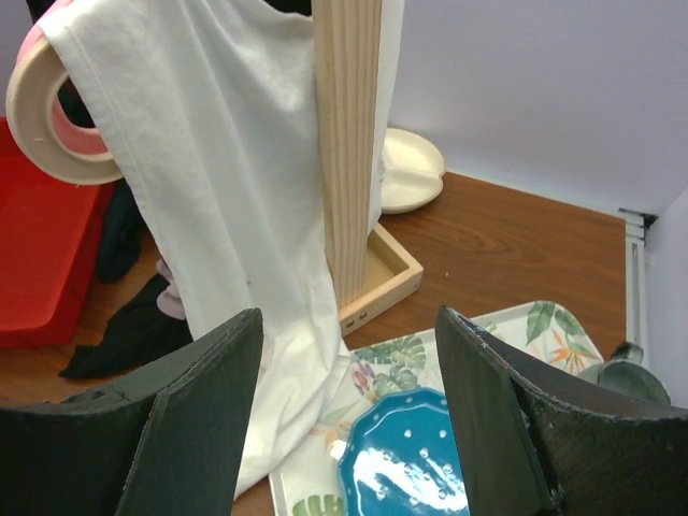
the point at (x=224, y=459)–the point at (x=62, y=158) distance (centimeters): 18.7
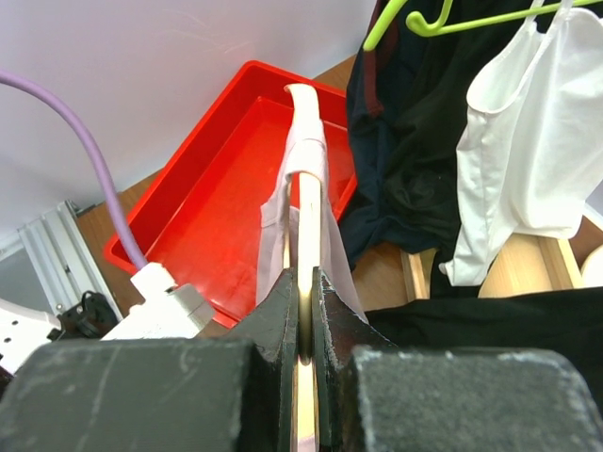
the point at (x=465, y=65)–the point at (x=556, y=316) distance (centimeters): 29.7
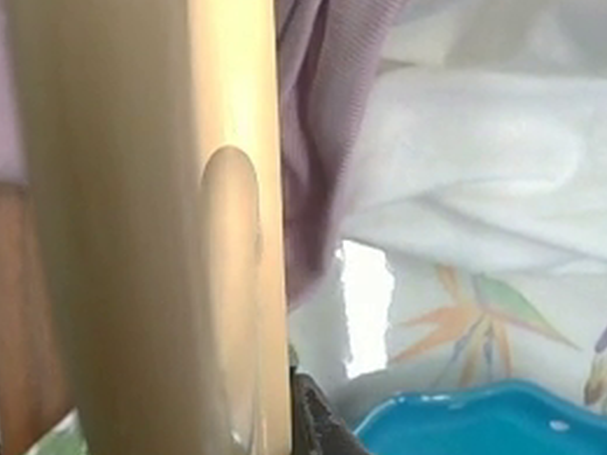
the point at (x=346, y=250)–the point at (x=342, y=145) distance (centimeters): 7.7
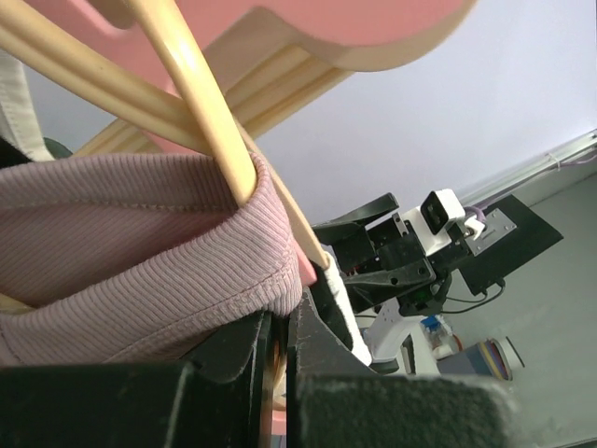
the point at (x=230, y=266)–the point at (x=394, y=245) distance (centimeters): 35.5
